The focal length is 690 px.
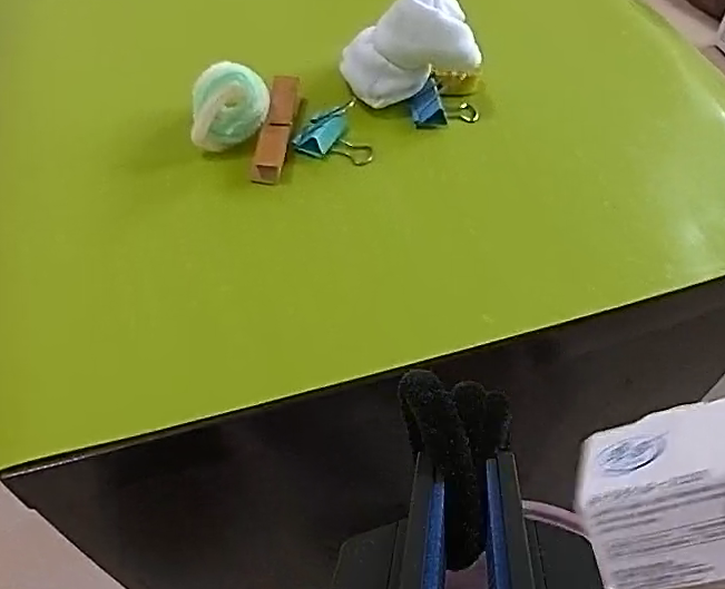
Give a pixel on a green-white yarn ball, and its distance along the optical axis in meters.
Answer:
(232, 102), 0.274 meters

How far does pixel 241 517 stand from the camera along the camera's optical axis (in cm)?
30.2

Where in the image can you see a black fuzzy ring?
(460, 420)

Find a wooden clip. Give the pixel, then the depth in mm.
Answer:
(276,141), 287 mm

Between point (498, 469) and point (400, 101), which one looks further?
point (400, 101)

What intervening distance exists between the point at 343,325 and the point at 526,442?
162 millimetres

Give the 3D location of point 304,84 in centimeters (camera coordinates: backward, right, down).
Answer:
(-33.1, -3.1, -10.4)

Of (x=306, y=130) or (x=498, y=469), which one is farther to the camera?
(x=306, y=130)

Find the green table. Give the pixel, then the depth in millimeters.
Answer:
[349,281], 259 millimeters

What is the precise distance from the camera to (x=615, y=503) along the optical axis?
0.568ft

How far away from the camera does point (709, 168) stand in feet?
1.043

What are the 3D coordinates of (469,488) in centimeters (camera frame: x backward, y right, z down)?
(-11.9, 1.9, 3.5)

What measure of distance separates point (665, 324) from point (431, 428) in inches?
8.20

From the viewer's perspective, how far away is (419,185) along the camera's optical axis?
0.957 feet

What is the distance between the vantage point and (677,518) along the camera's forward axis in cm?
16.0

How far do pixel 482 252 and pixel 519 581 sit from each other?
7.83 inches

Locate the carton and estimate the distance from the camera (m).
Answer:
(683,492), 0.160 m

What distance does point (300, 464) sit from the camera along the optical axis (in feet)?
0.897

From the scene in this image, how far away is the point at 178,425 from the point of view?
0.721 feet

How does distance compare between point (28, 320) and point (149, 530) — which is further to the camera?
point (149, 530)

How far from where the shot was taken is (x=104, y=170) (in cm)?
28.7

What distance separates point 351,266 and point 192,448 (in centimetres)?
9.0
